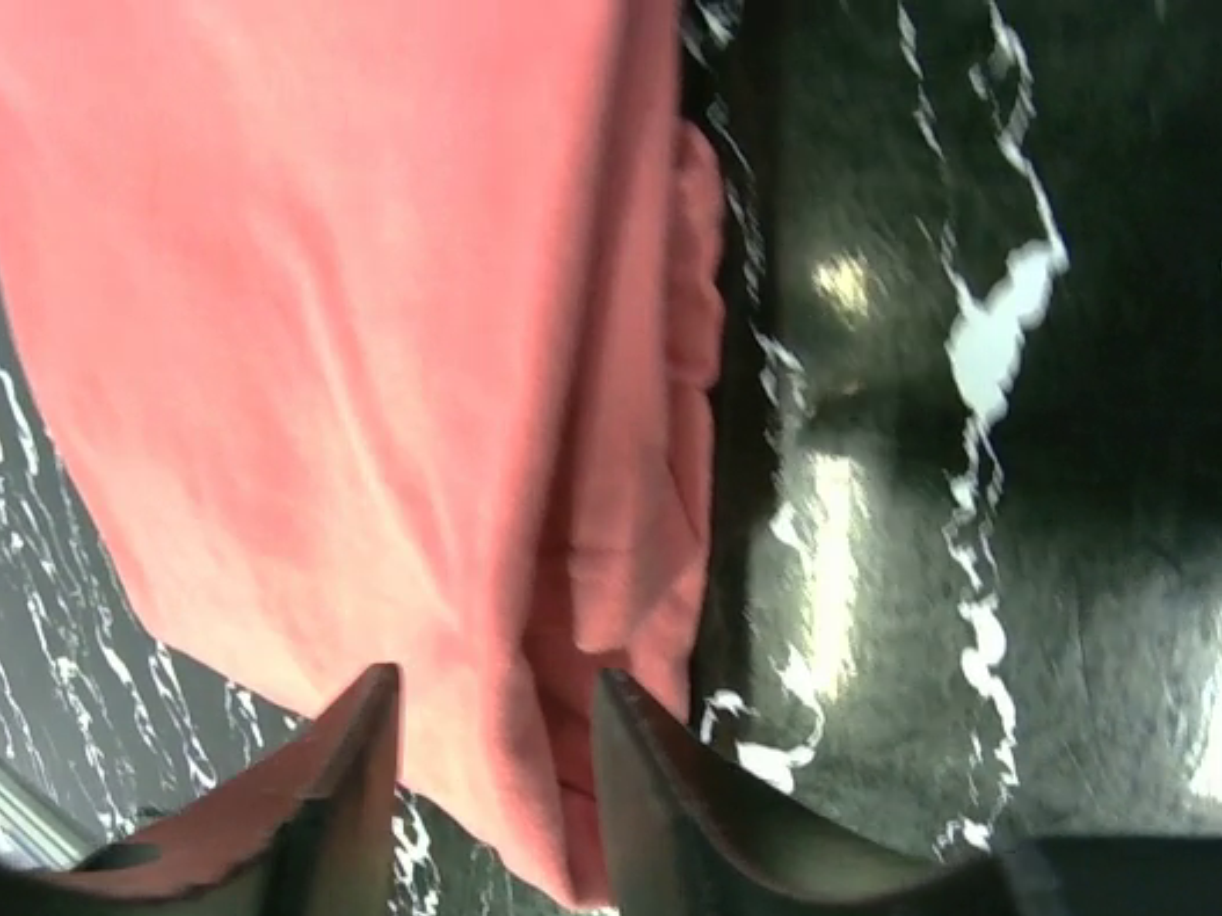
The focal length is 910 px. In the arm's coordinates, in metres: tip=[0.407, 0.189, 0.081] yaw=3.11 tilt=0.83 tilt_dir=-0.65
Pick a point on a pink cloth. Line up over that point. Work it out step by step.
Pink cloth: at (365, 307)
Where the gripper would land: (645, 592)
Gap right in the image ≈ -0.073 m
Gap up in the image ≈ 0.049 m
Image right, in the arm's axes = (cos(yaw), sin(yaw)) = (cos(3.11), sin(3.11)) = (-1.000, 0.032)
Image up, in the arm's axes = (-sin(yaw), cos(yaw)) = (-0.032, -1.000)
Move = gap right * image right + gap up * image up = -0.073 * (-1.000, 0.032) + 0.049 * (-0.032, -1.000) = (0.071, -0.051) m
Target = tip + move = (0.407, 0.189) + (0.071, -0.051) = (0.478, 0.138) m
Distance to move = sqrt(0.071^2 + (-0.051)^2) = 0.087 m
Lined up already (within 0.02 m)? 0.087 >= 0.02, so no
